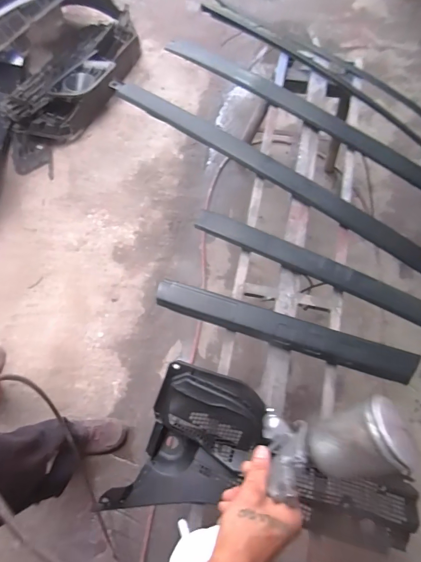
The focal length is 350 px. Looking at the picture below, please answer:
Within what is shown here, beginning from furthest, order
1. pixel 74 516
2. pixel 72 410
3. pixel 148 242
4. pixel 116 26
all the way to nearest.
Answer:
1. pixel 116 26
2. pixel 148 242
3. pixel 72 410
4. pixel 74 516

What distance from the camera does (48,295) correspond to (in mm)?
1275

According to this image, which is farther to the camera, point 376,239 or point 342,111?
point 342,111

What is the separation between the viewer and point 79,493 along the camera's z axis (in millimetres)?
1079

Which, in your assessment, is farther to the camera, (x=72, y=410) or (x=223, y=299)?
(x=72, y=410)

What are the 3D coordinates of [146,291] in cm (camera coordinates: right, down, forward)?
(-24.6, 4.1, 132.9)

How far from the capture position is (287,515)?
0.373 meters

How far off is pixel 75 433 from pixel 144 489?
0.496m

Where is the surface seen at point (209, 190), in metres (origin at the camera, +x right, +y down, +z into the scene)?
(-0.006, -0.397, 1.538)

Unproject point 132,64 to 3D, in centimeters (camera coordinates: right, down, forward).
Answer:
(-36.9, -102.2, 165.5)

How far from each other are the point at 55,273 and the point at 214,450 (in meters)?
0.940

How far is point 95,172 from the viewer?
1470 millimetres

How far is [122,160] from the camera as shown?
1.500m

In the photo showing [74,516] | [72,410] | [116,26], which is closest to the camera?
[74,516]

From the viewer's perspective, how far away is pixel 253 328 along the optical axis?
0.800m

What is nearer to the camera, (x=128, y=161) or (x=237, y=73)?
(x=237, y=73)

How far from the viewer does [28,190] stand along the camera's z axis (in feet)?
4.568

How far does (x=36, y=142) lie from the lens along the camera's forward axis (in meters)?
1.429

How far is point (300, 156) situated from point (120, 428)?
102.0 centimetres

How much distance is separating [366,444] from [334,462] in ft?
0.152

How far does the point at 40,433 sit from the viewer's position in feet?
2.976

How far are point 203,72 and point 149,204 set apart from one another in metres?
0.744

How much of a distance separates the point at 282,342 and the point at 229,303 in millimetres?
149
